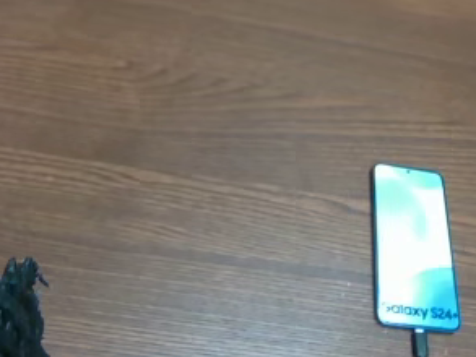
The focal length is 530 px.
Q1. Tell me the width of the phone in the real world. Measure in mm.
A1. about 75 mm

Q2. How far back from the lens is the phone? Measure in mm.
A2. about 467 mm

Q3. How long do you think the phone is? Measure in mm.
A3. about 153 mm

